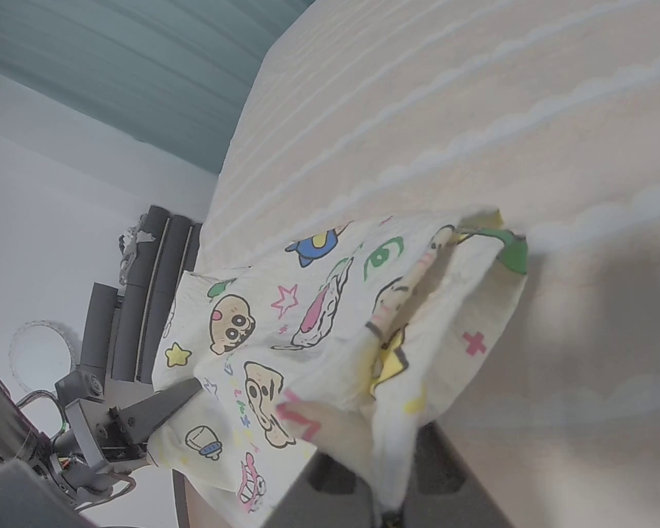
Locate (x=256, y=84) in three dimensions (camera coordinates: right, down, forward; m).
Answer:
(-0.276, -0.613, 0.816)

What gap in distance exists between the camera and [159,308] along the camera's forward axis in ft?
5.43

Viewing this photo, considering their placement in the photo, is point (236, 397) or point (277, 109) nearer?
point (236, 397)

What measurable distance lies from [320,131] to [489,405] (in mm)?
310

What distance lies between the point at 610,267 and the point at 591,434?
0.228ft

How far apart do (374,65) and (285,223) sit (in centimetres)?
20.7

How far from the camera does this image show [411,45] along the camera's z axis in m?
0.22

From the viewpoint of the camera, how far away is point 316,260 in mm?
150

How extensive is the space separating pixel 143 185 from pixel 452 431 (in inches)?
89.03

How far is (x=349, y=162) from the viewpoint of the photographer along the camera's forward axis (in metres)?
0.23

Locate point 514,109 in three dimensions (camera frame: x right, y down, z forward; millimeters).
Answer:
(109, -95, 121)

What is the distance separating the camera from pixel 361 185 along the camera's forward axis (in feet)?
0.69

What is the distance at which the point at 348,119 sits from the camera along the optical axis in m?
0.26

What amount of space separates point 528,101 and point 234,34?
167.4 centimetres

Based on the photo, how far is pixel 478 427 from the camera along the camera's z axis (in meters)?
0.10

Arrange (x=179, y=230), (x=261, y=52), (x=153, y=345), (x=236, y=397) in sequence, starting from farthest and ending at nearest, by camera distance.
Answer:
(x=179, y=230) → (x=153, y=345) → (x=261, y=52) → (x=236, y=397)

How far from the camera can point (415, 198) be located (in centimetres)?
16.4

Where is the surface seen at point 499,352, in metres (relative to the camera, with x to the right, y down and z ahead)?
(0.075, 0.042, 0.103)

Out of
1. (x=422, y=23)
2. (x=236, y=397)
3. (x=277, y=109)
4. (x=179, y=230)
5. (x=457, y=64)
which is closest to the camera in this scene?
(x=236, y=397)

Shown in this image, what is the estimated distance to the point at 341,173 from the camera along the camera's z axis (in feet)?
0.77

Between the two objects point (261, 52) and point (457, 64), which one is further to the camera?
point (261, 52)

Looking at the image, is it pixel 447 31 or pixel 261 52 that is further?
pixel 261 52

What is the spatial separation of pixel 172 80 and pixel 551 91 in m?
1.99
